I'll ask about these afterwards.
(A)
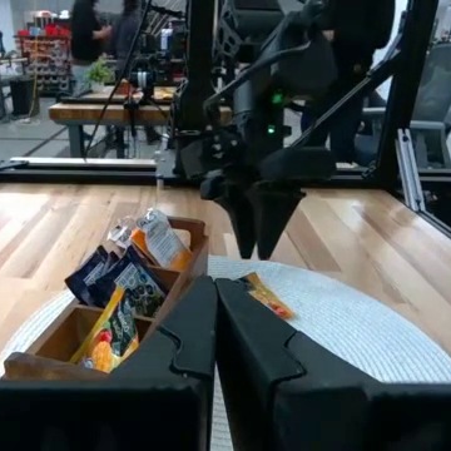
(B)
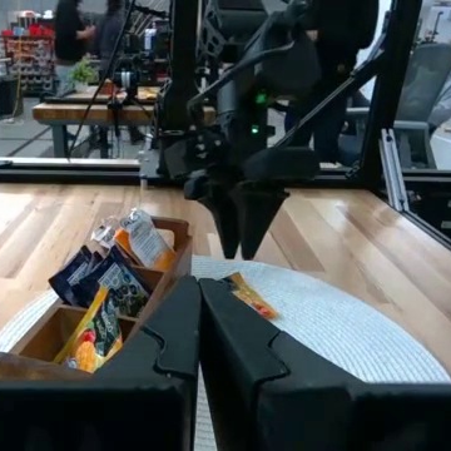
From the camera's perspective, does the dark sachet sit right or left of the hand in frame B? Left
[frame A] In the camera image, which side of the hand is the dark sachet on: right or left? Left
